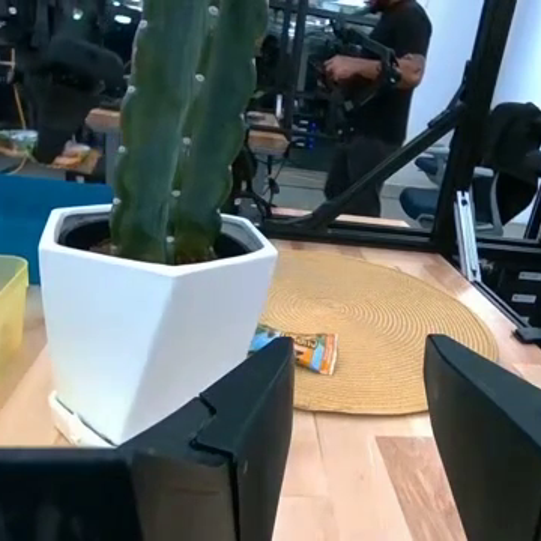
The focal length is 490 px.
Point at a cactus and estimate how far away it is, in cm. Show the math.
Location: (197, 35)
Edge pixels: (122, 115), (243, 138)
Span in pixels = sqrt((243 - 122)^2 + (138 - 115)^2) = 123 px
True span ≈ 6.5 cm
Distance from the camera = focal length * true span / span in pixels = 490 * 6.5 / 123 = 25.9 cm
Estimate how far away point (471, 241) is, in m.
0.74
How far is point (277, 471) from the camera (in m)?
0.09
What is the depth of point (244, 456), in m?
0.06
